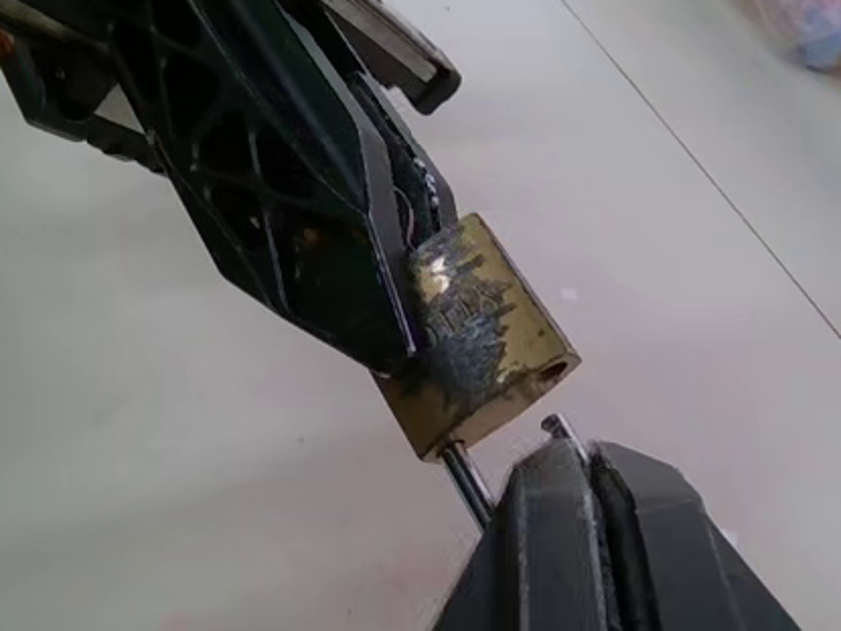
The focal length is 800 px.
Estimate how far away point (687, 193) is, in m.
0.31
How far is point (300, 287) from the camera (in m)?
0.10
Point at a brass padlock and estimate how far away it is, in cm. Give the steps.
Pixel: (479, 335)
Opposite edges: (381, 391), (530, 288)
Size in the image = √((530 − 381)² + (391 − 288)²) = 181 px
True size ≈ 2.4 cm
Distance from the camera = focal length × true size ÷ size in the image = 800 × 2.4 ÷ 181 = 10.6 cm
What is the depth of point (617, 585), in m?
0.07
